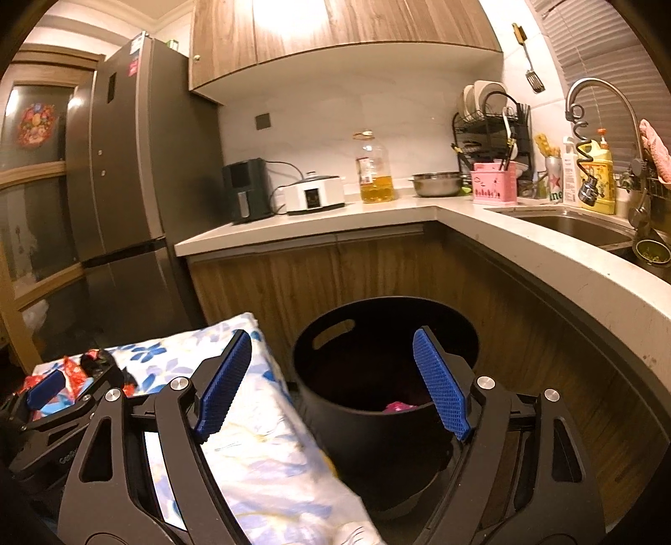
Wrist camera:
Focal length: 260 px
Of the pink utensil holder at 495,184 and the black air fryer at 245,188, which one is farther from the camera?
The black air fryer.

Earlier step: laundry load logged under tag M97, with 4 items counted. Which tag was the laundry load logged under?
M97

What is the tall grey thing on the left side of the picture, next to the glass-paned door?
A refrigerator

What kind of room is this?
It is a kitchen with wood-look cabinets and a pale countertop.

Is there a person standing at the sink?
No, nobody is standing at the sink.

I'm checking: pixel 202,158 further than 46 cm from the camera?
Yes.

